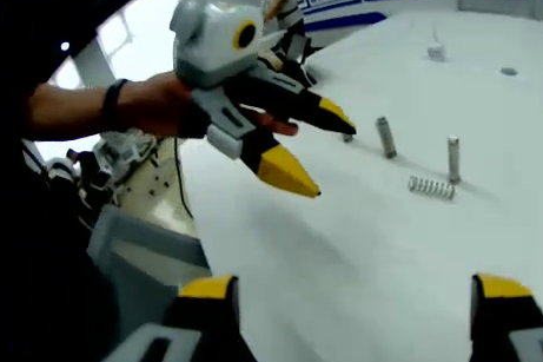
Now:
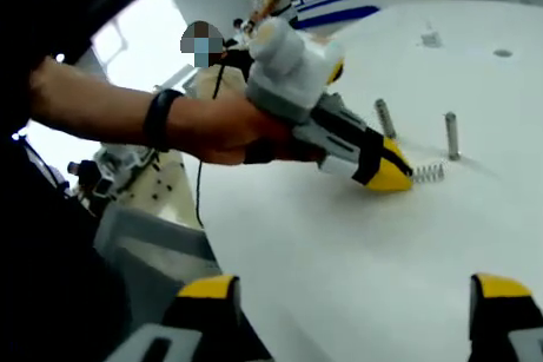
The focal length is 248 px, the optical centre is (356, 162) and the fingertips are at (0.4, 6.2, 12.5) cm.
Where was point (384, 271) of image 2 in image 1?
[382, 284]
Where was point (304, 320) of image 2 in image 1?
[302, 324]
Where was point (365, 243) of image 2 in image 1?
[366, 254]
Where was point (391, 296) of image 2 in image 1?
[389, 307]
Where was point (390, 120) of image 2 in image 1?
[391, 139]
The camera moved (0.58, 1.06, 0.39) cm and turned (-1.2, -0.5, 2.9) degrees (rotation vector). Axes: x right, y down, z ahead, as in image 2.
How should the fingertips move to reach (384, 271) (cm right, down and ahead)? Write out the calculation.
In image 1: (382, 284)
Lens distortion: too large to triangulate
Estimated depth ≈ 20.1 cm
Right of the camera ≈ 2.5 cm
Down from the camera ≈ 9.6 cm
From the fingertips = (right, down, depth) - fingertips = (2.5, 9.6, 20.1) - (0.4, 6.2, 12.5) = (2.1, 3.4, 7.6) cm
Between the fingers? no
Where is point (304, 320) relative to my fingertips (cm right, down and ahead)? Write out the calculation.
In image 1: (302, 324)
Lens distortion: too large to triangulate
Estimated depth ≈ 18.7 cm
Right of the camera ≈ -4.7 cm
Down from the camera ≈ 14.2 cm
From the fingertips = (right, down, depth) - fingertips = (-4.7, 14.2, 18.7) - (0.4, 6.2, 12.5) = (-5.1, 8.0, 6.2) cm
Between the fingers? no
